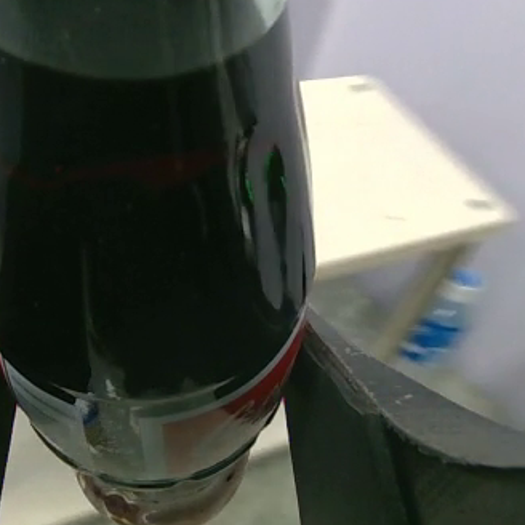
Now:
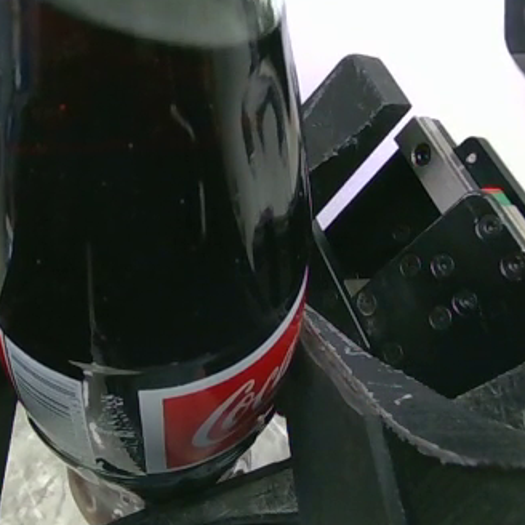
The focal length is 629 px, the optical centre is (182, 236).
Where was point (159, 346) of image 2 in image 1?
moved
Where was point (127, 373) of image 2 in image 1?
moved
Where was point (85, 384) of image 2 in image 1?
moved
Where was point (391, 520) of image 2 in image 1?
on the gripper
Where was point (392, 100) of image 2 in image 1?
moved
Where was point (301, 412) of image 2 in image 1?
on the gripper
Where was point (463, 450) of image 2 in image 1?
on the gripper
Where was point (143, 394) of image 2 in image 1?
moved
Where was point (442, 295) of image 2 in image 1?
out of view
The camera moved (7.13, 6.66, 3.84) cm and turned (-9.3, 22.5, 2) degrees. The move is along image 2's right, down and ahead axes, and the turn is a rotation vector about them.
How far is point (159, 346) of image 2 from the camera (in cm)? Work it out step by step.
Match in image 1: it moved, so can't triangulate
Estimated depth ~ 8.4 cm
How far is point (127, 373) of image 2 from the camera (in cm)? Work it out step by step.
Match in image 1: it moved, so can't triangulate
Estimated depth ~ 8.7 cm
